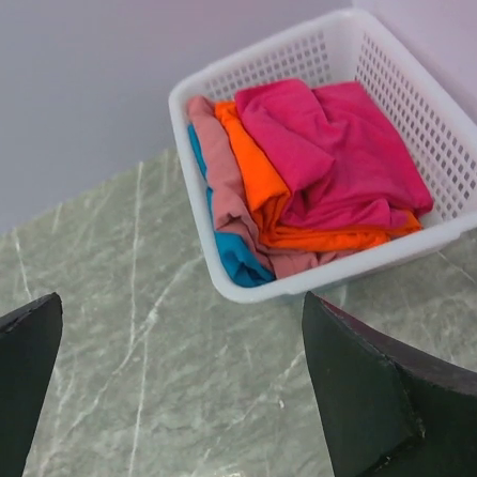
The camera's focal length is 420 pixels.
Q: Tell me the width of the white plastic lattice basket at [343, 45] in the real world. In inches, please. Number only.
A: 10.4
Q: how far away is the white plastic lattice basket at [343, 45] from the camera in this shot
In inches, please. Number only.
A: 20.9
